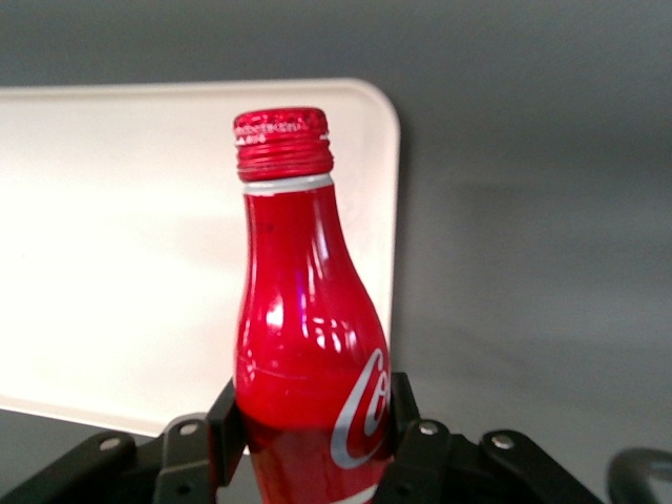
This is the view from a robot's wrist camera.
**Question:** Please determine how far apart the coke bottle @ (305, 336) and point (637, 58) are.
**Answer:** 253 millimeters

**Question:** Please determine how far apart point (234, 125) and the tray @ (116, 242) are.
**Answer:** 260 millimeters

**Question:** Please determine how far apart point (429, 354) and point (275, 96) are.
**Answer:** 203 millimeters

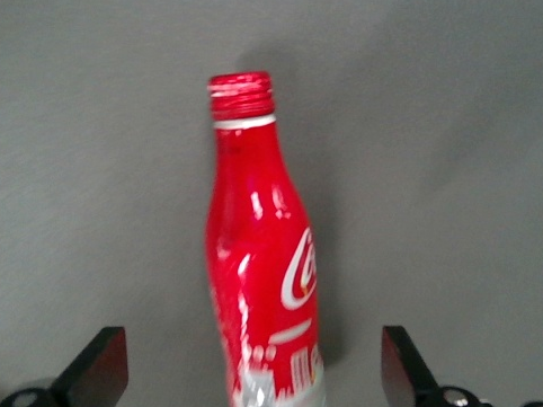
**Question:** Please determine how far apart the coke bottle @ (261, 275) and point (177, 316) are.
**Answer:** 86 millimeters

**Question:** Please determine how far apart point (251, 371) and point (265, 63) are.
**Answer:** 139 millimeters

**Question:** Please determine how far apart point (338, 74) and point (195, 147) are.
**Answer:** 78 millimeters

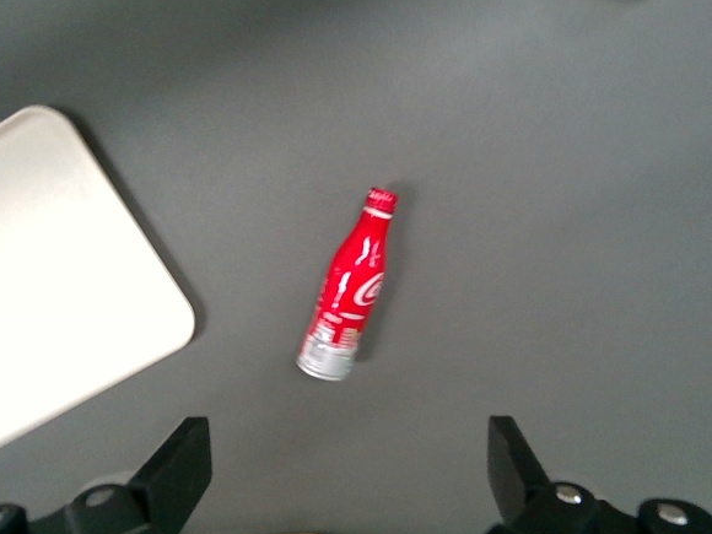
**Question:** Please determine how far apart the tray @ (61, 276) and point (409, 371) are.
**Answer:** 371 millimeters

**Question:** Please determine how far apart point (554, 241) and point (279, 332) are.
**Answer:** 291 millimeters

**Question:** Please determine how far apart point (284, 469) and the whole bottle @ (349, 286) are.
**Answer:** 242 millimeters

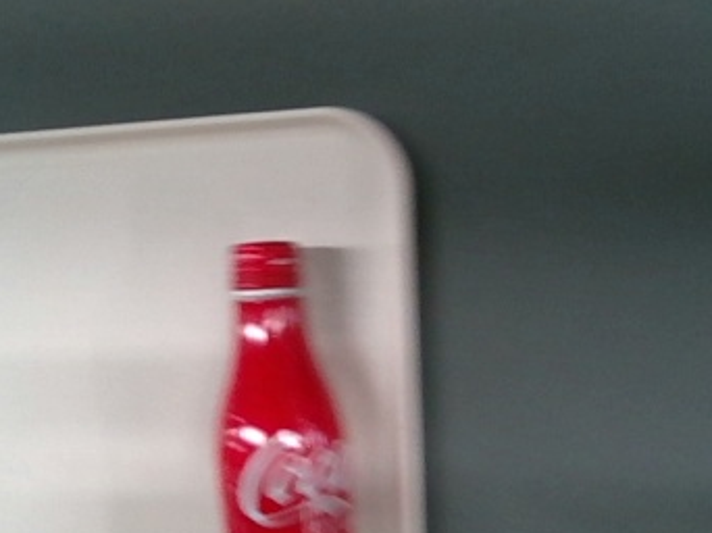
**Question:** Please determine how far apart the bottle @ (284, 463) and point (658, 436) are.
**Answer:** 153 millimeters

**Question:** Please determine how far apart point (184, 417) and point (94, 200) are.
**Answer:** 110 millimeters

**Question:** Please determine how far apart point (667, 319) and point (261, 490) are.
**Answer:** 178 millimeters

